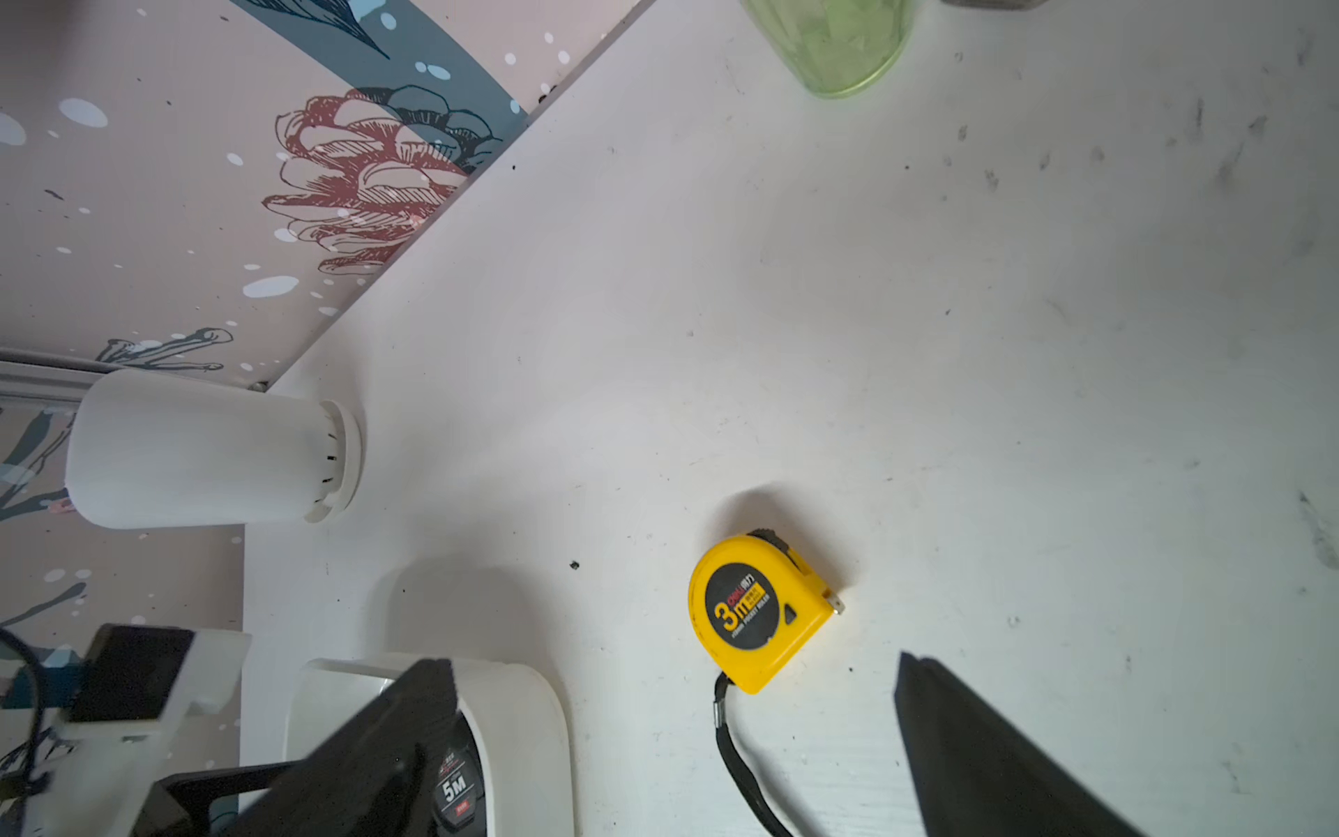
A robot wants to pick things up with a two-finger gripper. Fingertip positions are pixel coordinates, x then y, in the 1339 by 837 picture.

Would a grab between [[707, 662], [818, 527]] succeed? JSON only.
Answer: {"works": true}

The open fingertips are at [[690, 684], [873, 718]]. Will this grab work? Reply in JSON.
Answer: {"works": false, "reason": "slips"}

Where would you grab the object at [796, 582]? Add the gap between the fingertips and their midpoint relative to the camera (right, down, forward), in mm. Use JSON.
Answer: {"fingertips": [[709, 534], [820, 672]], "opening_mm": 75, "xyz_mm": [42, 82, 223]}

